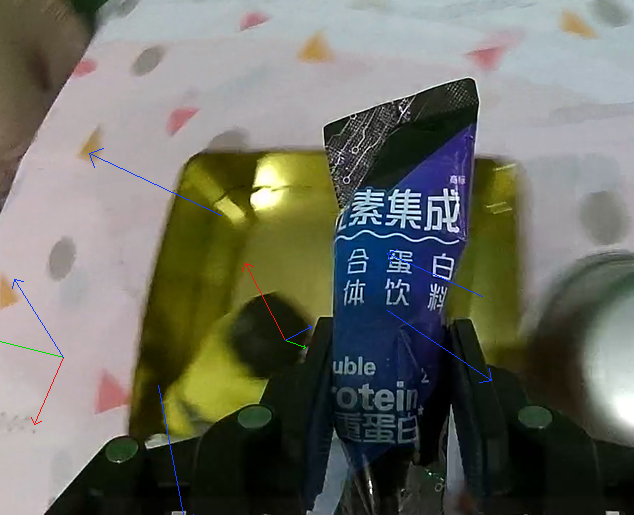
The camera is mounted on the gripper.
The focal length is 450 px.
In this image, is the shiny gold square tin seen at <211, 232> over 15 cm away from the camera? Yes.
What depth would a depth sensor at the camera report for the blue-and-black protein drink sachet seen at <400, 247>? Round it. 11 cm.
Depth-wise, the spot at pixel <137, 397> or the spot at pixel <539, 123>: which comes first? The spot at pixel <137, 397>.
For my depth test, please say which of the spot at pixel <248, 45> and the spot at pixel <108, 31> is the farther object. The spot at pixel <108, 31>.
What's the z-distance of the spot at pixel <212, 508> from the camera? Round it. 6 cm.
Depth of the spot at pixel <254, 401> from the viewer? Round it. 20 cm.
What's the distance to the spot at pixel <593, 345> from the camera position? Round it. 16 cm.
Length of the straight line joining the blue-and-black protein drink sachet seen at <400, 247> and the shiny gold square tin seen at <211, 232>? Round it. 17 cm.
